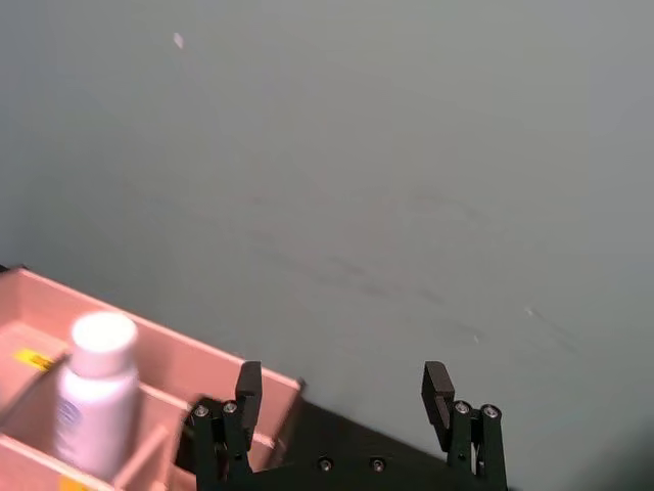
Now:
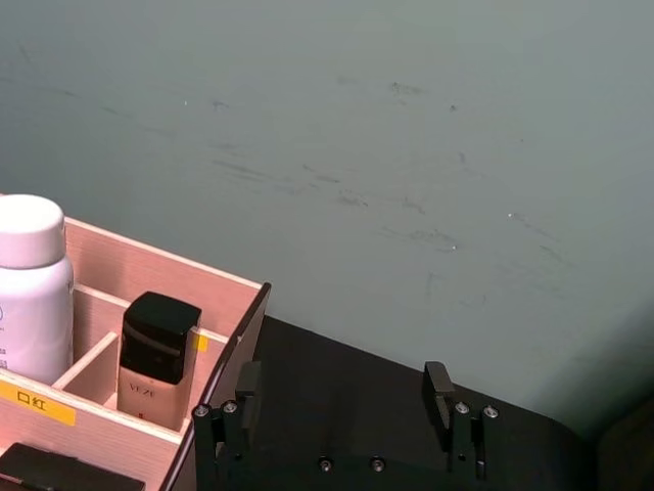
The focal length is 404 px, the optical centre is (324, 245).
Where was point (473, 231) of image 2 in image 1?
[498, 322]
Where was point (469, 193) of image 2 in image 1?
[493, 287]
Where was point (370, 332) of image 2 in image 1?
[398, 417]
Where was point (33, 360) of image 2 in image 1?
[96, 459]
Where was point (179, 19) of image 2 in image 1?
[229, 131]
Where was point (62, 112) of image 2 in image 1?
[120, 204]
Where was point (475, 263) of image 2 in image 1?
[501, 353]
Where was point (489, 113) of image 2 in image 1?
[510, 215]
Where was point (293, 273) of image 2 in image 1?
[324, 356]
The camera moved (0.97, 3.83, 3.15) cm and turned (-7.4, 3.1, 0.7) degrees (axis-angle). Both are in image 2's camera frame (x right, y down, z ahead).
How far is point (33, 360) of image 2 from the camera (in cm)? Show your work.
Same point in image 1: (96, 459)
Lens distortion: small
Corrected for the turn = (96, 459) rotated by (7.4, -3.1, -0.7) degrees = (83, 404)
Disparity in x = 83 − 33 = 50 px
Pixels from centre = 83 − 324 = -241 px
Depth = (focal length × move right − pixels from centre × move ahead) ÷ disparity = (404 × 0.97 − (-241) × 3.15) ÷ 50 = (391.88 − (-759.15)) ÷ 50 = 1151.03 ÷ 50 = 23.0 cm
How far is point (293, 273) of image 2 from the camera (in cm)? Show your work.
Same point in image 1: (324, 356)
Lens distortion: small
Corrected for the turn = (324, 356) rotated by (7.4, -3.1, -0.7) degrees = (303, 302)
Disparity in y = 302 − 273 = 29 px
Pixels from centre = 302 − 245 = 57 px
Depth = (focal length × move down − pixels from centre × move ahead) ÷ disparity = (404 × 3.83 − 57 × 3.15) ÷ 29 = (1547.32 − 179.55) ÷ 29 = 1367.77 ÷ 29 = 47.2 cm
